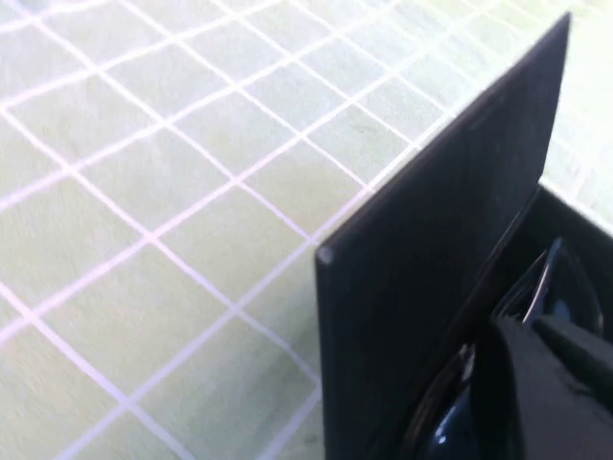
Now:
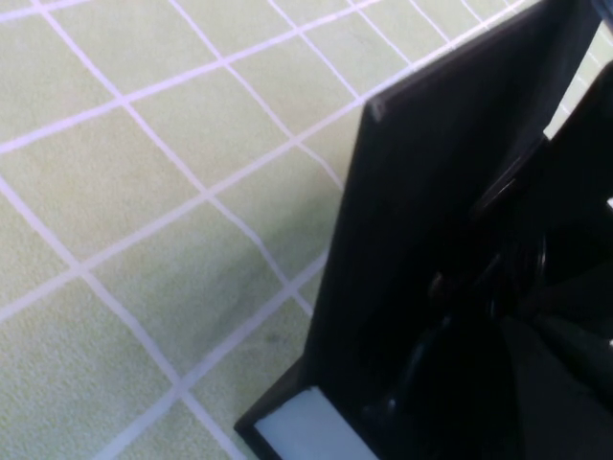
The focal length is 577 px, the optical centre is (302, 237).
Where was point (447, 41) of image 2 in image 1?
[444, 111]
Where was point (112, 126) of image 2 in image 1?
[143, 262]
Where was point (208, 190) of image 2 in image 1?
[235, 304]
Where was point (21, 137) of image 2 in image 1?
[66, 290]
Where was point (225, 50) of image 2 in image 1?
[237, 169]
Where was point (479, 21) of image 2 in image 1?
[474, 82]
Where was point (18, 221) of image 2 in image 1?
[70, 368]
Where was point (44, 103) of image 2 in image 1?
[83, 254]
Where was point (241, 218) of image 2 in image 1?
[268, 326]
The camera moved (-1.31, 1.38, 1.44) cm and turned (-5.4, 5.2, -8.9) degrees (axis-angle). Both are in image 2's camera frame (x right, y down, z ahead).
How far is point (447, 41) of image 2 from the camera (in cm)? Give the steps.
Same point in image 1: (444, 111)
Lens distortion: small
Corrected for the turn = (444, 111) rotated by (5.4, -5.2, 8.9) degrees = (414, 76)
Shift in y = 76 - 41 = 35 px
Pixels from centre = 76 - 237 = -161 px
Depth = (focal length * move down - pixels from centre * move ahead) / shift = (577 * 1.38 - (-161) * 1.44) / 35 = (796.26 - (-231.84)) / 35 = 1028.1 / 35 = 29.4 cm
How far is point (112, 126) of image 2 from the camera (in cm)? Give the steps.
Same point in image 1: (143, 262)
Lens distortion: small
Corrected for the turn = (143, 262) rotated by (5.4, -5.2, 8.9) degrees = (87, 178)
Shift in y = 178 - 126 = 52 px
Pixels from centre = 178 - 237 = -59 px
Depth = (focal length * move down - pixels from centre * move ahead) / shift = (577 * 1.38 - (-59) * 1.44) / 52 = (796.26 - (-84.96)) / 52 = 881.22 / 52 = 16.9 cm
